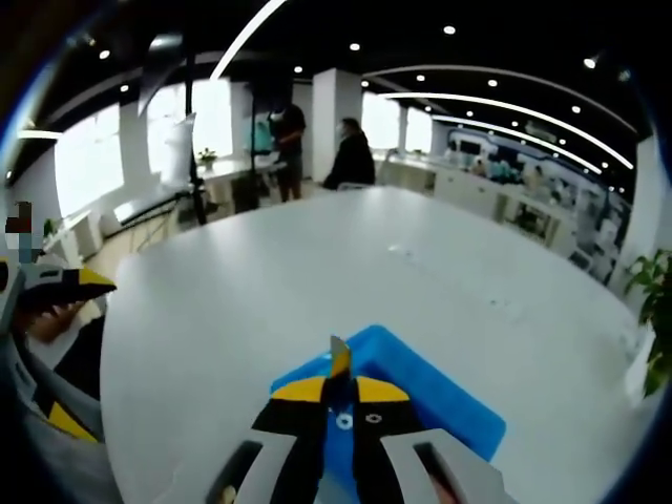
I need to know which of the spot at pixel column 270, row 201 and the spot at pixel column 356, row 118 is farther from the camera.
(A) the spot at pixel column 356, row 118 (B) the spot at pixel column 270, row 201
(A) the spot at pixel column 356, row 118
What's the depth to the spot at pixel column 509, row 379?
(A) 11 cm (B) 19 cm (C) 33 cm
(B) 19 cm
quick q: the spot at pixel column 509, row 177 under 240 cm from the cam?
(A) No (B) Yes
(A) No
